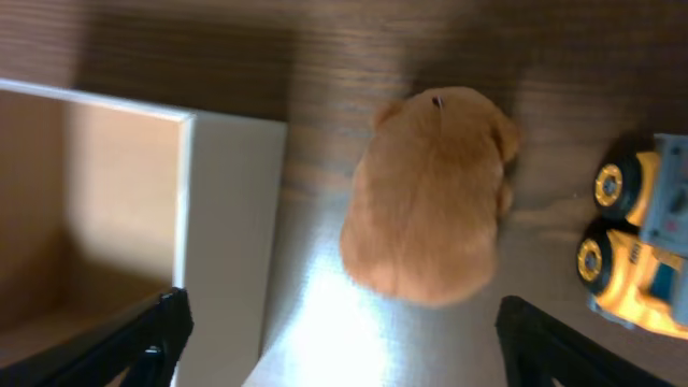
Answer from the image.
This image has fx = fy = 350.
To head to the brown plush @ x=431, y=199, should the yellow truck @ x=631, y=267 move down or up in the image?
up
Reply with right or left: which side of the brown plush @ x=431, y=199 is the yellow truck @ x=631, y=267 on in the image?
right
